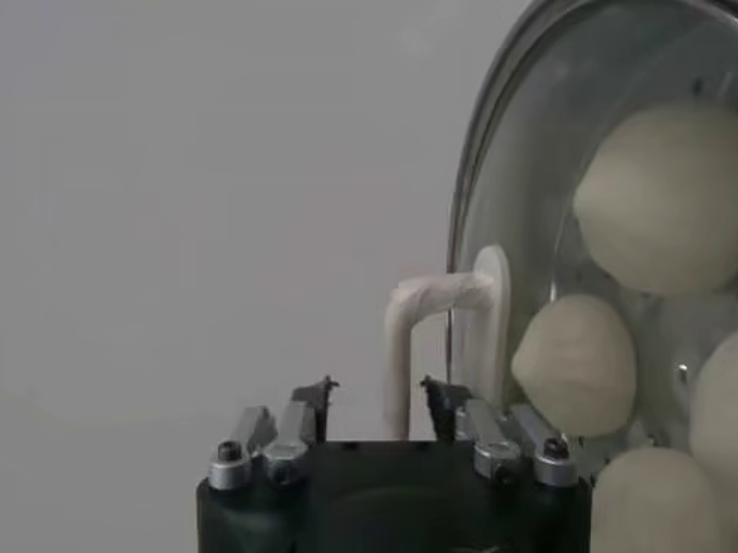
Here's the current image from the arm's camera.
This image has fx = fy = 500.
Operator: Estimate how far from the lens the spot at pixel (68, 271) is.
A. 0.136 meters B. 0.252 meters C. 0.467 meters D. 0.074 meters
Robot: C. 0.467 meters
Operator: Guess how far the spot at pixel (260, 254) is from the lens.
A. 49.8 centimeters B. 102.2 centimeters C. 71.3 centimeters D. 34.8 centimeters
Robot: A. 49.8 centimeters
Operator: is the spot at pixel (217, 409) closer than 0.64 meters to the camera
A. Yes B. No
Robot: A. Yes
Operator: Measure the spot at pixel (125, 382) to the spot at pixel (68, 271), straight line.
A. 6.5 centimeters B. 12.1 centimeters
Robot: B. 12.1 centimeters
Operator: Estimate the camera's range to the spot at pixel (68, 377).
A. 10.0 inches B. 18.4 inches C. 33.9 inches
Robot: B. 18.4 inches
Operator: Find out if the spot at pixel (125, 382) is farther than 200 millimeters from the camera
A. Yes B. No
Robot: A. Yes
